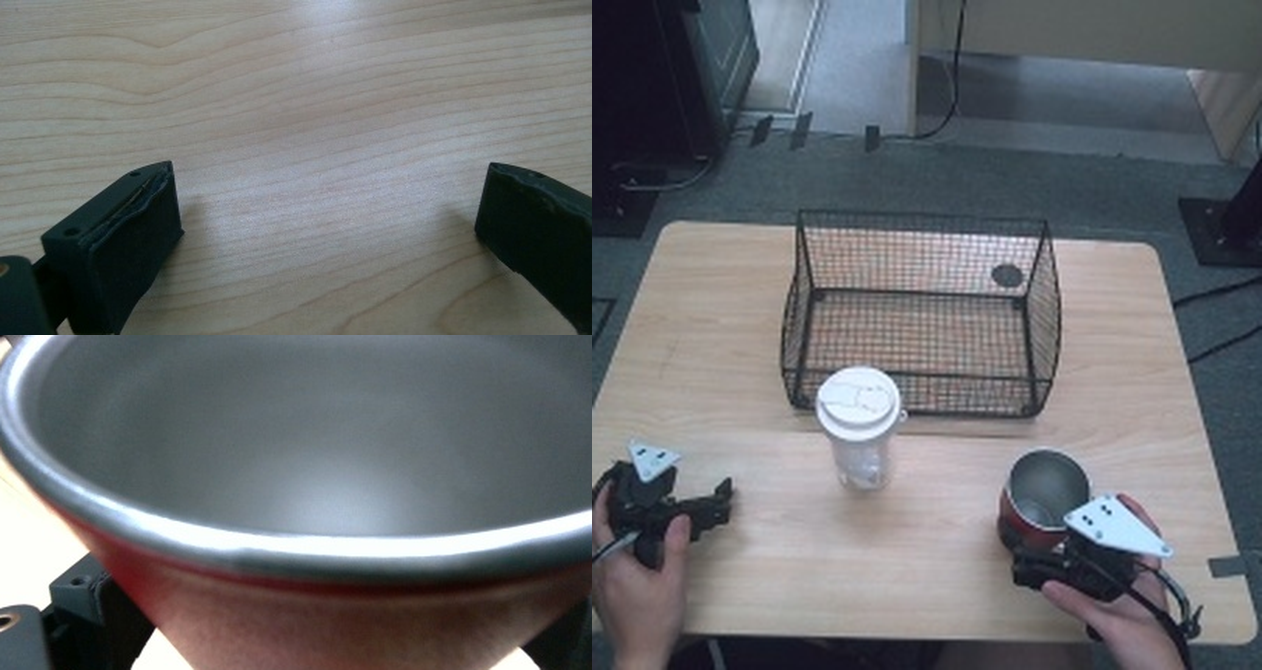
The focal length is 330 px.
camera to pixel (70,557) distance pls
A) 19cm
B) 42cm
-> A
Which is the closer of the two, pixel (526,666) or pixel (23,579)?
A) pixel (526,666)
B) pixel (23,579)
-> A
depth of pixel (118,669)
A) 16cm
B) 77cm
C) 7cm
D) 35cm
-> C
What's the camera depth reading for pixel (100,662)?
A) 11cm
B) 4cm
C) 18cm
D) 7cm
-> D
What is the depth value of pixel (161,649)?
A) 28cm
B) 15cm
-> B
